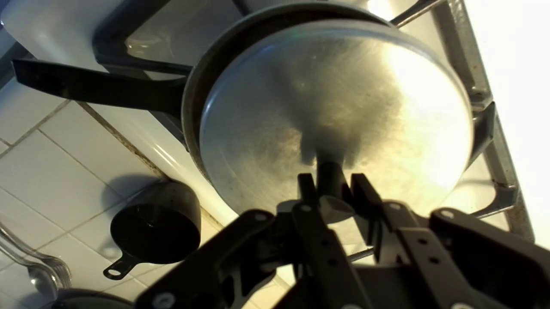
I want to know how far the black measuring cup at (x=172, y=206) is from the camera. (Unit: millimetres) roughly 312mm
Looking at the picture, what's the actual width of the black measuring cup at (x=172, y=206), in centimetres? roughly 10cm
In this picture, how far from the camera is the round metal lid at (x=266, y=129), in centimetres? roughly 17cm
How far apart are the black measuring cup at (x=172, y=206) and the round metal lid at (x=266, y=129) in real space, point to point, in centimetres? roughly 19cm
